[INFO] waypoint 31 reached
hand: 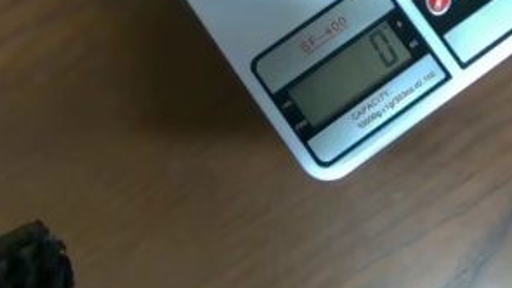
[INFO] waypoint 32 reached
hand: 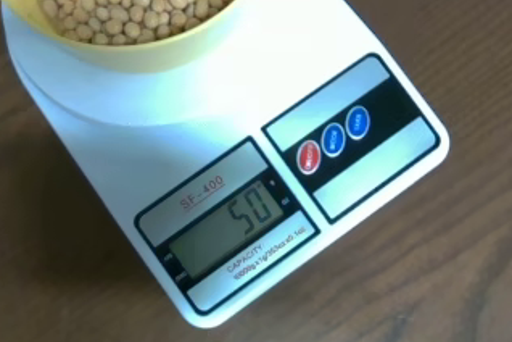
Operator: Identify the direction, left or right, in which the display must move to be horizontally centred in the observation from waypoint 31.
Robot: left
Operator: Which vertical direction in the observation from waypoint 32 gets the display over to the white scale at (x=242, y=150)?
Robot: up
